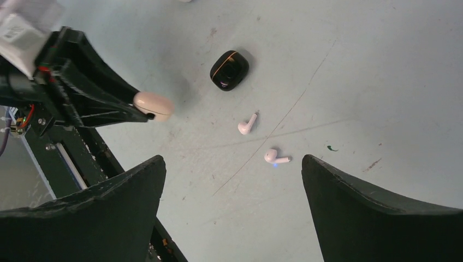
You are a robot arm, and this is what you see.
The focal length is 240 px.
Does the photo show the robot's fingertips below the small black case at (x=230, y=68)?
Yes
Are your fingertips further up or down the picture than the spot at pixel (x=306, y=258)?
Up
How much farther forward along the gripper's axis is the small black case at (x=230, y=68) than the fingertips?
7 inches
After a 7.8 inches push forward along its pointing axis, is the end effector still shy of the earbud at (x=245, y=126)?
No
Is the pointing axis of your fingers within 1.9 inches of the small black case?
No
